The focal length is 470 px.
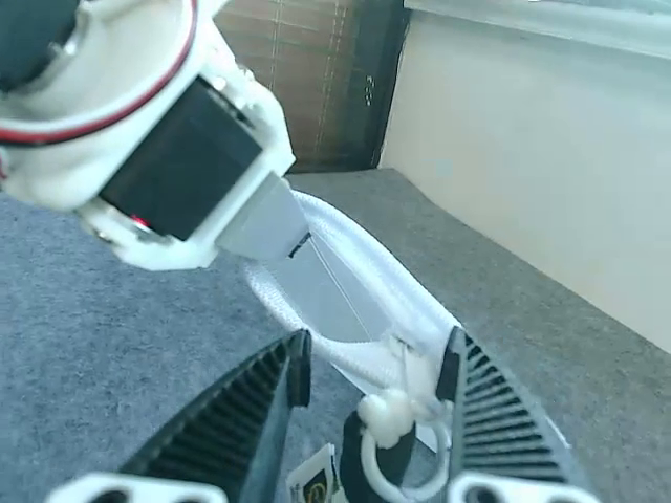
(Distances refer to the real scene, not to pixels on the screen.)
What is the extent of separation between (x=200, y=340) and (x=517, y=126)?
41.4cm

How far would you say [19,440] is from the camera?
0.259 metres

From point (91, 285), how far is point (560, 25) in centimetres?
50.2

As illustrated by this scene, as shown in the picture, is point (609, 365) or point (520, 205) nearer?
point (609, 365)

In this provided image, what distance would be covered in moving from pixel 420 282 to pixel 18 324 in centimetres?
33.9

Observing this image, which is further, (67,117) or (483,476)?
(67,117)

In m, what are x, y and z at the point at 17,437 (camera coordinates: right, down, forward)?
(-0.184, 0.103, 0.261)

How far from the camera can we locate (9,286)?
14.65 inches

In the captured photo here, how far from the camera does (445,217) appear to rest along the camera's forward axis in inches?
24.95

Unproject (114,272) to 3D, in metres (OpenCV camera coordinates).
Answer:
(-0.202, 0.018, 0.410)

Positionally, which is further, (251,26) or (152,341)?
(251,26)

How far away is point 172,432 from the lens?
8.5cm

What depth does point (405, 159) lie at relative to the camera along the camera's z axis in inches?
28.17

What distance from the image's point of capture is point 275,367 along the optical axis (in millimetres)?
111

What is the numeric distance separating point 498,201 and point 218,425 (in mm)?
541

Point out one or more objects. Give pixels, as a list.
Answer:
- pouch [346, 304]

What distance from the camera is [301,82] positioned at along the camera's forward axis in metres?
0.662

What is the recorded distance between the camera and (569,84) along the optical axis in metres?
0.482
